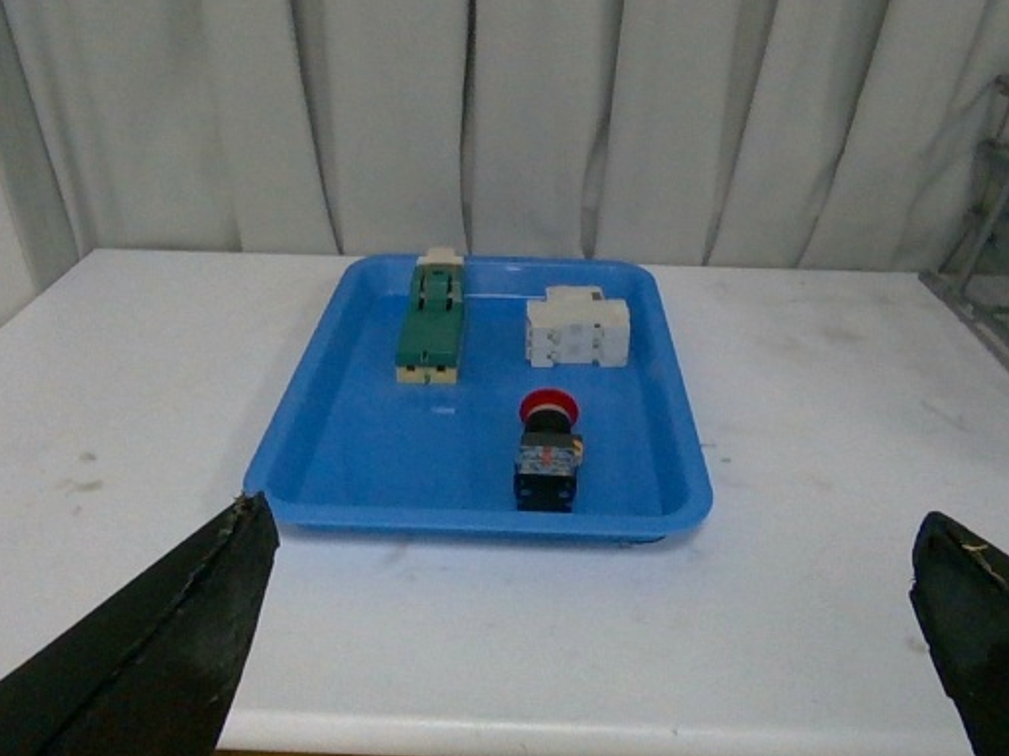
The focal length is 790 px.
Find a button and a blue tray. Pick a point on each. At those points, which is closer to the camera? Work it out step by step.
Button: at (549, 453), depth ≈ 46.2 cm
Blue tray: at (374, 449), depth ≈ 51.7 cm
Comparison: 46.2 < 51.7
Closer: button
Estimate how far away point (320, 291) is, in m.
0.70
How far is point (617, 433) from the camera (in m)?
0.54
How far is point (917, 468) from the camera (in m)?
0.51
